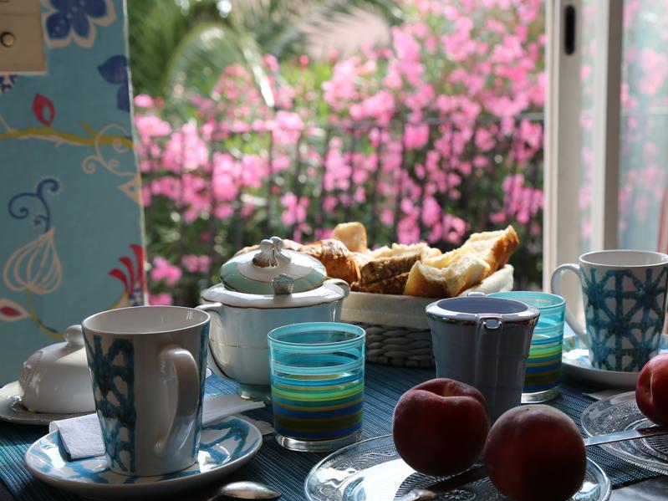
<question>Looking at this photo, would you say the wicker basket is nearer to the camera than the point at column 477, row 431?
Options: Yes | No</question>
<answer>No</answer>
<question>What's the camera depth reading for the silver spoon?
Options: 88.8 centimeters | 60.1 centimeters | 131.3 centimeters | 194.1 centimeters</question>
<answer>88.8 centimeters</answer>
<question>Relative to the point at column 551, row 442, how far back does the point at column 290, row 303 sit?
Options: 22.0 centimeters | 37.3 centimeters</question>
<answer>22.0 centimeters</answer>
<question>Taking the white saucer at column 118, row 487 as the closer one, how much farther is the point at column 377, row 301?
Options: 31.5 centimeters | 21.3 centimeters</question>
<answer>31.5 centimeters</answer>
